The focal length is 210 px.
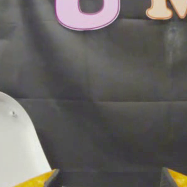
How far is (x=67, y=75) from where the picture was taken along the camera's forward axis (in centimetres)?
81.0

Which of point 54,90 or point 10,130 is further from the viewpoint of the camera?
point 54,90

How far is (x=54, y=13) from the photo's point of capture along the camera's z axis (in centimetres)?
78.0

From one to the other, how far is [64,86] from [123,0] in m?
0.456

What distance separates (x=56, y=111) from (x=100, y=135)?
0.210m

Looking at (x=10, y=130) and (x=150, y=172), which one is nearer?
(x=10, y=130)

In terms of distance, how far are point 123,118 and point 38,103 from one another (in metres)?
0.358

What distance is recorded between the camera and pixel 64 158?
85.7 centimetres

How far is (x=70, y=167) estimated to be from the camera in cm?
86.0

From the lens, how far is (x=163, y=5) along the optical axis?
28.18 inches

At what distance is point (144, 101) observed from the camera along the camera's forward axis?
0.790 meters

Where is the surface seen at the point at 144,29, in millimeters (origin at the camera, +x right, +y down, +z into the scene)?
(194, -286, 748)

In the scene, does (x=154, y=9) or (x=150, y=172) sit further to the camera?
(x=150, y=172)

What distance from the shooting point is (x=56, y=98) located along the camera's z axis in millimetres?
828

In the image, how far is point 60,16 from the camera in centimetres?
77.7

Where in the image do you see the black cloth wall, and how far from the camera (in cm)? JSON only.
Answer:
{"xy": [138, 111], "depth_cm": 79.7}

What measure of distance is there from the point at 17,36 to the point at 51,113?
404 millimetres

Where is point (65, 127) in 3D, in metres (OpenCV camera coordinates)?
(-0.118, 0.159, 0.839)
